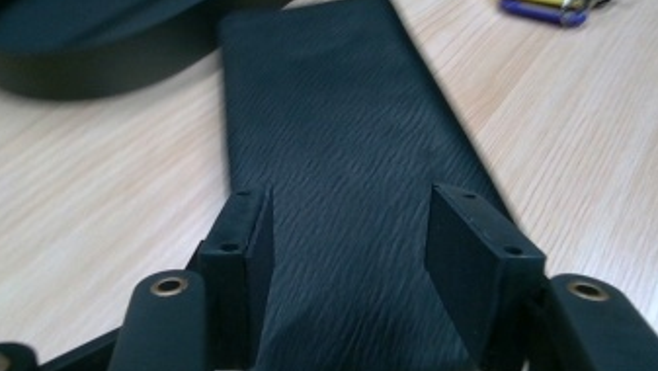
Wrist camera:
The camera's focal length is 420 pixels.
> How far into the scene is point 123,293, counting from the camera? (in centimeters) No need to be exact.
14 cm.
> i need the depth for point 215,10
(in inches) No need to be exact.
It's roughly 8 in from the lens.
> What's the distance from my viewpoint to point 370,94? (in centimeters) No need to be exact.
Maybe 18 cm.
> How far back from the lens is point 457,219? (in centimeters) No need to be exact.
Roughly 9 cm from the viewpoint.
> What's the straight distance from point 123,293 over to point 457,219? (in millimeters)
About 116 mm.
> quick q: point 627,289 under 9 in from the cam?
Yes
